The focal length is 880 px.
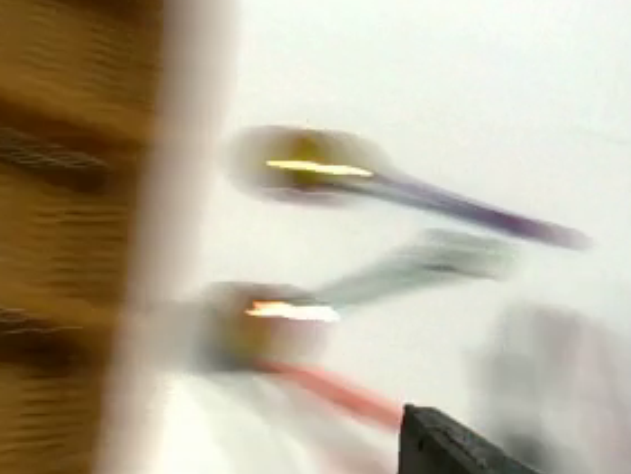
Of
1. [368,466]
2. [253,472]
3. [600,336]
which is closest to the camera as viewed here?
[253,472]

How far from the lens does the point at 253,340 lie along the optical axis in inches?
17.19

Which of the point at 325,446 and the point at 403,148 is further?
the point at 403,148

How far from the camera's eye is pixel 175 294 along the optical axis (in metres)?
0.430

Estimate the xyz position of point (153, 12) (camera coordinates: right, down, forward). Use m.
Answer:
(-0.075, -0.102, 0.407)

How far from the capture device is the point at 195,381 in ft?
1.374

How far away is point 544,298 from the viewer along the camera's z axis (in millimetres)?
561

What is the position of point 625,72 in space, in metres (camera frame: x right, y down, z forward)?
(0.219, -0.116, 0.683)

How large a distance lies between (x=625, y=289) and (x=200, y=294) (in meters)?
0.304

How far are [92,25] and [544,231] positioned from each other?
30.8 cm

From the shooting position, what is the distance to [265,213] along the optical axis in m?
0.475

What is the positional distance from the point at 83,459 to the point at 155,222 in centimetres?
15.1

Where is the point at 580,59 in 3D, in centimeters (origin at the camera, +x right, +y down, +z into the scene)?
(18.1, -12.2, 66.0)

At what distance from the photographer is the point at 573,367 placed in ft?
1.816

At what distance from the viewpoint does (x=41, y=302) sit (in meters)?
0.333

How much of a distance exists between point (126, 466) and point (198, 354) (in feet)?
0.219

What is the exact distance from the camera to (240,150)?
48.1 cm

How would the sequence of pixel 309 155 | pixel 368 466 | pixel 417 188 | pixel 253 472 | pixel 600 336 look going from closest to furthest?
pixel 253 472, pixel 368 466, pixel 309 155, pixel 417 188, pixel 600 336

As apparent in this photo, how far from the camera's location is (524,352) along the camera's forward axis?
0.537 meters

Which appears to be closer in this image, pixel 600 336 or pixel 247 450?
pixel 247 450

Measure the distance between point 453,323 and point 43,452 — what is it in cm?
25.4

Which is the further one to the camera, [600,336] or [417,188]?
[600,336]

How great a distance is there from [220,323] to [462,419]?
0.153 meters
